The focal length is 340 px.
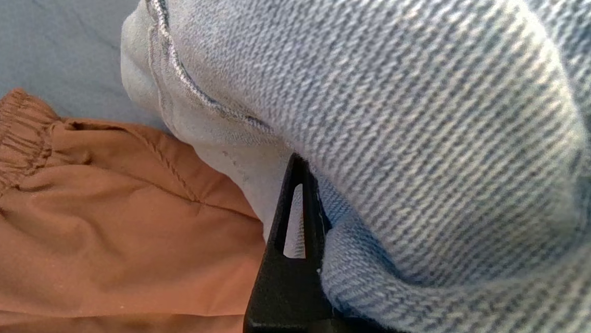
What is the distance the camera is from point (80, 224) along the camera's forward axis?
267mm

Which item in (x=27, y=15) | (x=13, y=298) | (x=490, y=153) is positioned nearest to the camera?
(x=490, y=153)

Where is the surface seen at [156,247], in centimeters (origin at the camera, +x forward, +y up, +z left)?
(28.7, -6.9, 11.7)

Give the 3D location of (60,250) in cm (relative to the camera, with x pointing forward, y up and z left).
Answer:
(25.3, -6.3, 17.5)

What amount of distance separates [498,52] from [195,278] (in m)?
0.28

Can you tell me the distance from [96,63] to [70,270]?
19.8 centimetres

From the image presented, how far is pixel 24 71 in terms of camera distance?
0.30m

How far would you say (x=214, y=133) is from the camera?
0.383 feet

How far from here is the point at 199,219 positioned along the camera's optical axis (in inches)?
12.49

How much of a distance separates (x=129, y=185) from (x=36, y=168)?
0.07m

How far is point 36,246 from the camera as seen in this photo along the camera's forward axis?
24.8 cm

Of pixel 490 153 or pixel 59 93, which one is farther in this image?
pixel 59 93

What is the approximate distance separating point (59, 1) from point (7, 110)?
0.457ft

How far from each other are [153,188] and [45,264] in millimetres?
98

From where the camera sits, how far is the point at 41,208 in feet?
0.85

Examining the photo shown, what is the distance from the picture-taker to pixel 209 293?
0.955ft

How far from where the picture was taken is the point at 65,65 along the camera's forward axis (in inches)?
12.59

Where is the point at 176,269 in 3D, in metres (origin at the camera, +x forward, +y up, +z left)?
(0.285, -0.086, 0.100)

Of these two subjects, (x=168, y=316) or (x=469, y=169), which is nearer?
(x=469, y=169)

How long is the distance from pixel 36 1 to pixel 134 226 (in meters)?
0.24

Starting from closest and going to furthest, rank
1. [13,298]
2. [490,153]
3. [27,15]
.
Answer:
[490,153], [13,298], [27,15]

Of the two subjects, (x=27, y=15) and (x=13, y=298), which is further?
(x=27, y=15)

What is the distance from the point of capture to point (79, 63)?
0.33 meters
